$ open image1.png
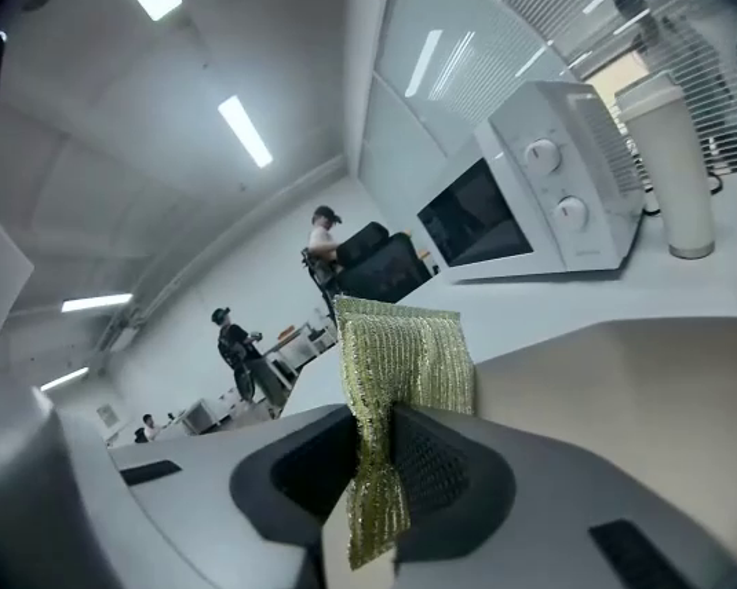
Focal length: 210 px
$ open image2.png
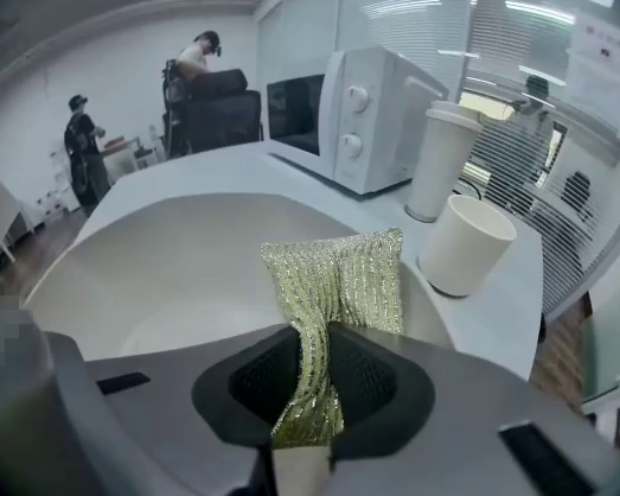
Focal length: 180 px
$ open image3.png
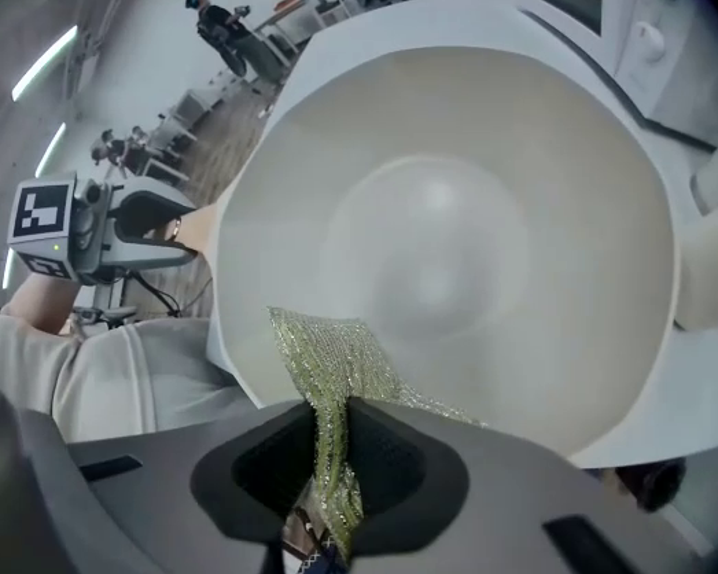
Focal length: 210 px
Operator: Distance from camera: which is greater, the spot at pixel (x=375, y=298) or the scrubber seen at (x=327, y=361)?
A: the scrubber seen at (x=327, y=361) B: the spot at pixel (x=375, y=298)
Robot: B
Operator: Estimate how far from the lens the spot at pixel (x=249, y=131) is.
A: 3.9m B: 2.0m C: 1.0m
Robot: B
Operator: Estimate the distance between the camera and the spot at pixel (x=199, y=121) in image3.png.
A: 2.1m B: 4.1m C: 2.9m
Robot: C
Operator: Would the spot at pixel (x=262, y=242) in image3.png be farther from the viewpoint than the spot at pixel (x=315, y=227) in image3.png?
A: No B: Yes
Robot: A
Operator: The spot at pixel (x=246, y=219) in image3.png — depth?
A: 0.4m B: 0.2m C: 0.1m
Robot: B
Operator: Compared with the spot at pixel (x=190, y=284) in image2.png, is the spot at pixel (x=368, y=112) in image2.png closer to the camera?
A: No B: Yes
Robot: A
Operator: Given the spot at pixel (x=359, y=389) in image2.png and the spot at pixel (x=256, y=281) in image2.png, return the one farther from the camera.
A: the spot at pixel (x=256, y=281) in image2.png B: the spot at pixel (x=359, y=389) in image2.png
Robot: A
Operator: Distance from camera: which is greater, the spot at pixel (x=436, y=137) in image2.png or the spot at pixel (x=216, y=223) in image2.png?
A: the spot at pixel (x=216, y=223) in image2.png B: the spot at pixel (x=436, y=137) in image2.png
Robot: B
